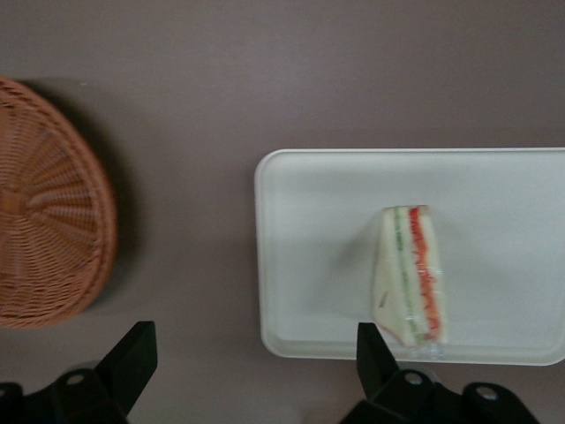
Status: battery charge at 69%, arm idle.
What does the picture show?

A wedge-shaped sandwich sits on a white rectangular tray, with part of a round woven basket to the left and black gripper fingers at the bottom edge.

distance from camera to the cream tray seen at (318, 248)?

Approx. 40.7 cm.

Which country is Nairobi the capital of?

Nairobi is the capital of Kenya.

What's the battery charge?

The battery charge is 69%.

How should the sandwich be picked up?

Grip it gently so the soft bread and filling aren't squashed.

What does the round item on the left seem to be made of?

Woven wicker or rattan

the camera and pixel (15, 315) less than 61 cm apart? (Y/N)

Y.

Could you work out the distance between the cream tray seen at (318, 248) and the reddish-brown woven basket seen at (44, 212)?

Approx. 32.9 cm.

